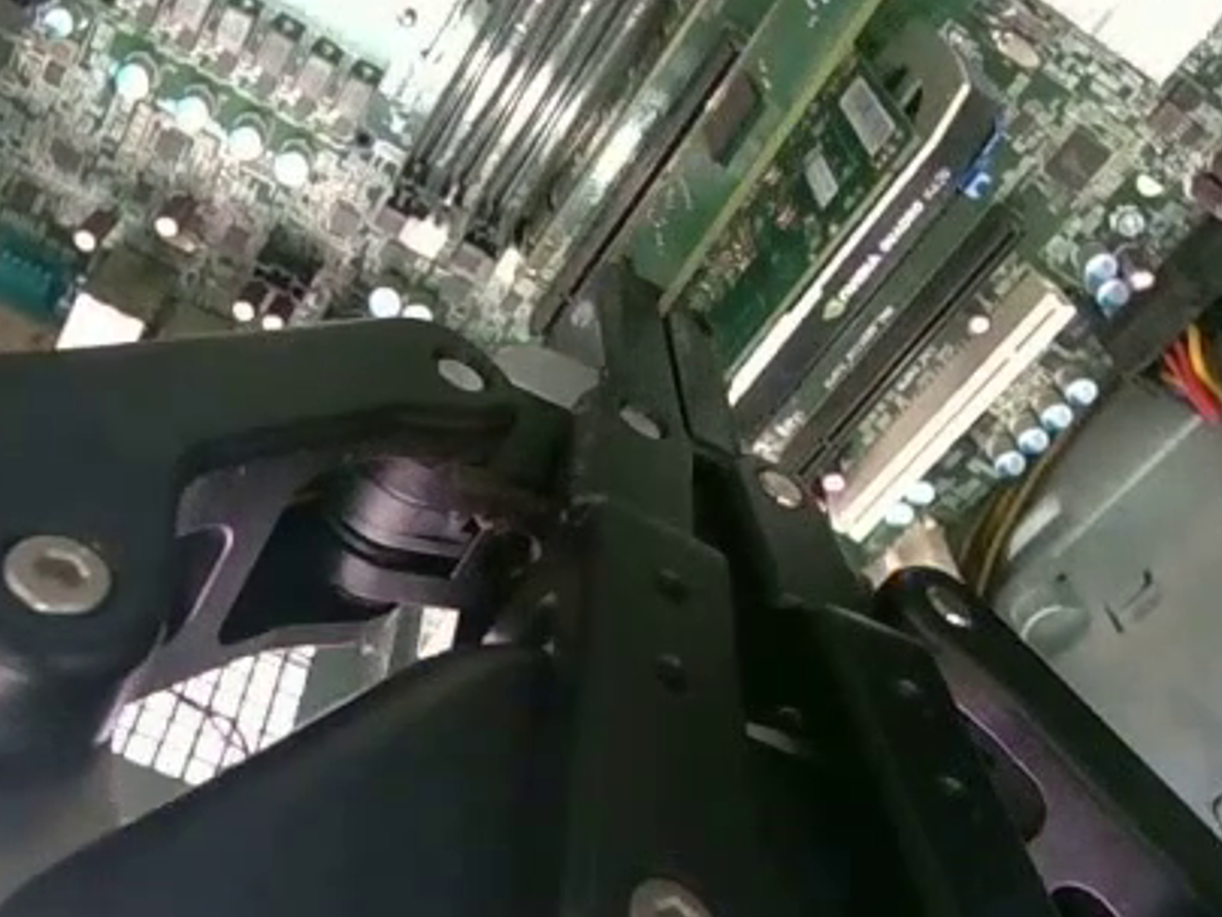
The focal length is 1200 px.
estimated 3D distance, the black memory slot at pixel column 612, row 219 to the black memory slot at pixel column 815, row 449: 3.4in
